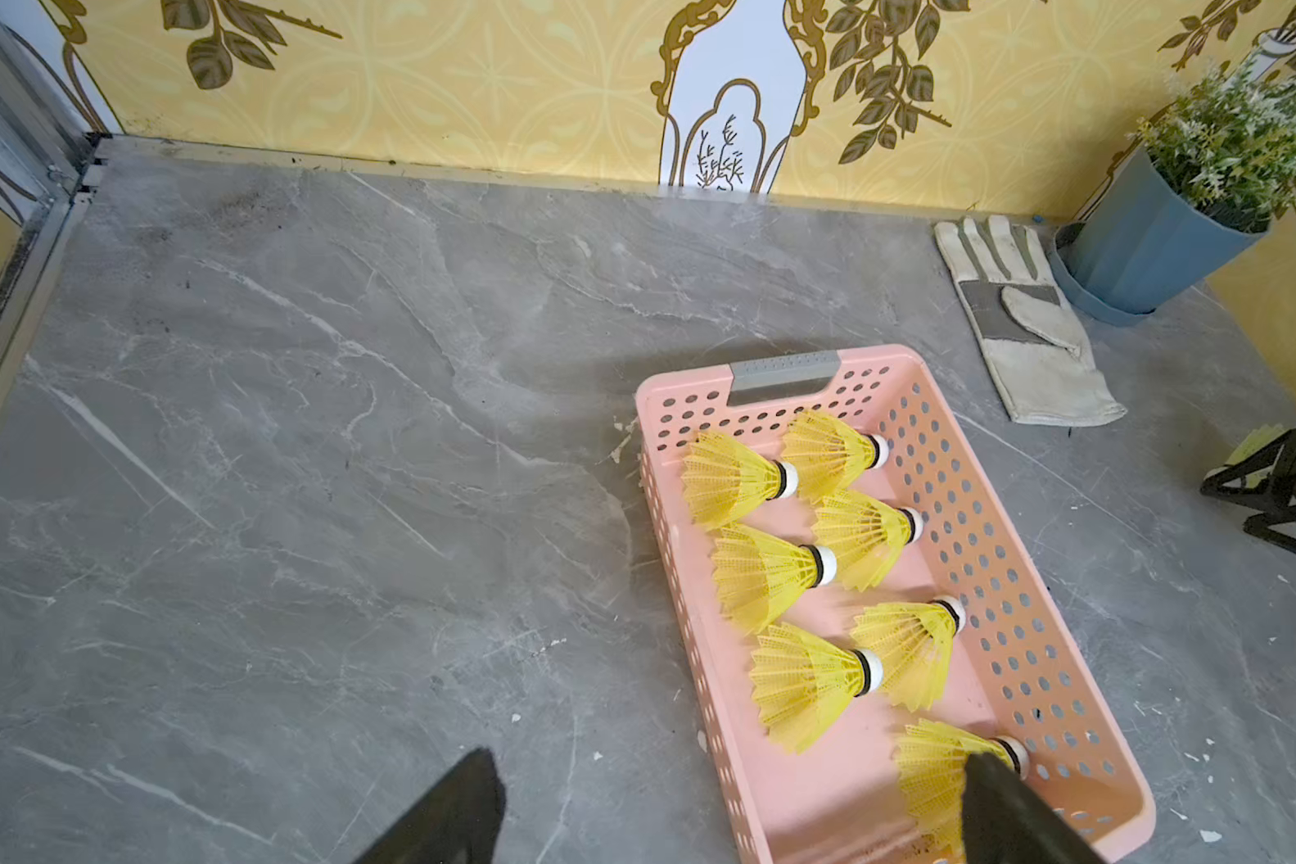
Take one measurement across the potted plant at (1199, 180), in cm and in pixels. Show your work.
Actual span ≈ 14.4 cm
Opposite edges: (1157, 113), (1243, 249)
Apparent span = √((1243 − 1157)² + (249 − 113)²) = 161 px
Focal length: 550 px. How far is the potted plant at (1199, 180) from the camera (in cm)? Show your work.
Depth = focal length × actual span ÷ apparent span = 550 × 14.4 ÷ 161 = 49.2 cm
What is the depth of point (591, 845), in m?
0.29
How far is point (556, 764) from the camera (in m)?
0.30
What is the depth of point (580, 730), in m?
0.31
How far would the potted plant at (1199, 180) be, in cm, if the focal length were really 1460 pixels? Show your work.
Depth = focal length × actual span ÷ apparent span = 1460 × 14.4 ÷ 161 = 130.6 cm
